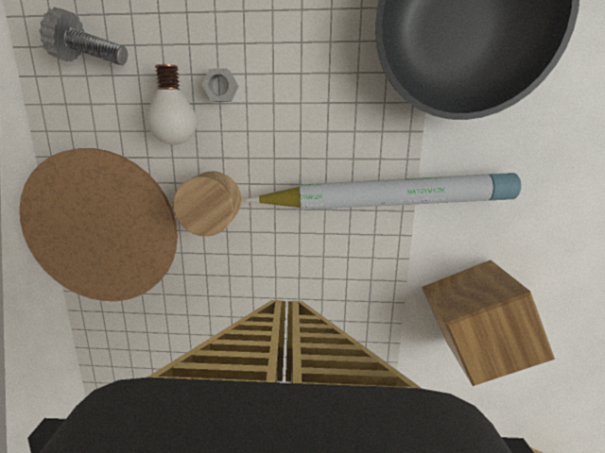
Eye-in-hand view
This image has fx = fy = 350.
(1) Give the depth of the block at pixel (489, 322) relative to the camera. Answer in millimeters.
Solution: 182 mm.
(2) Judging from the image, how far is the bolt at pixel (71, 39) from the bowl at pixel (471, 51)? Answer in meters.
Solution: 0.202 m.
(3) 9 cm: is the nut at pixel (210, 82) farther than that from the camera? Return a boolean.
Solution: True
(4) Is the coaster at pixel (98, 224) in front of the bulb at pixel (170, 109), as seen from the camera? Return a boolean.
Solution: False
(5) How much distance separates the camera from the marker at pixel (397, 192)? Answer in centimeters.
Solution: 19.2 cm.
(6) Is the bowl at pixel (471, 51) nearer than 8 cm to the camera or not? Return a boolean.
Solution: False
